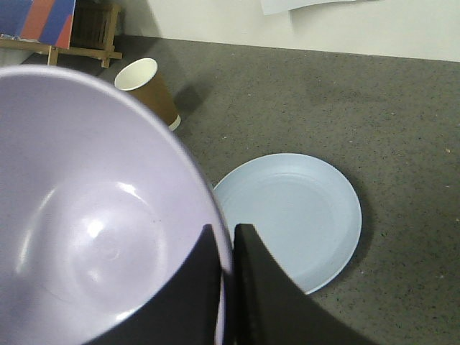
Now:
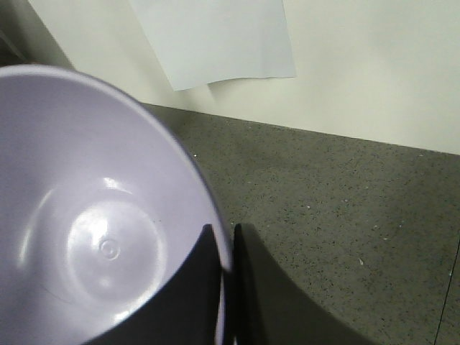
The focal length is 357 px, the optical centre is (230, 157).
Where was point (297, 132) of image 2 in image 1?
[375, 59]
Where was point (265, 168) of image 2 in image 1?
[346, 88]
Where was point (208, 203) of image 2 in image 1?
moved
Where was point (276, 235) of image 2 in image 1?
[362, 137]
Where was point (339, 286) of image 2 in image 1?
[427, 170]
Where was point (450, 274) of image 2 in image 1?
out of view
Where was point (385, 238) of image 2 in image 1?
out of view
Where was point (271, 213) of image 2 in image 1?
[356, 121]
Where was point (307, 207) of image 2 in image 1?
[391, 115]
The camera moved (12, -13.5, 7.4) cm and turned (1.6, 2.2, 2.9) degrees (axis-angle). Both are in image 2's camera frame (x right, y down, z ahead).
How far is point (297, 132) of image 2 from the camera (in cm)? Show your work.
Match in image 1: (375, 59)
Lens distortion: small
Corrected for the turn = (375, 59) rotated by (-1.6, -2.2, -2.9) degrees = (354, 64)
Shift in y = 64 - 132 = -68 px
Pixels from centre = 64 - 157 = -93 px
Depth = (focal length * move down - pixels from centre * move ahead) / shift = (357 * (-13.5) - (-93) * 7.4) / (-68) = (-4819.5 - (-688.2)) / (-68) = -4131.3 / (-68) = 60.8 cm
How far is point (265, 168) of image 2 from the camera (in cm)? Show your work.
Match in image 1: (346, 88)
Lens distortion: small
Corrected for the turn = (346, 88) rotated by (-1.6, -2.2, -2.9) degrees = (327, 94)
Shift in y = 94 - 168 = -74 px
Pixels from centre = 94 - 157 = -63 px
Depth = (focal length * move down - pixels from centre * move ahead) / shift = (357 * (-13.5) - (-63) * 7.4) / (-74) = (-4819.5 - (-466.2)) / (-74) = -4353.3 / (-74) = 58.8 cm
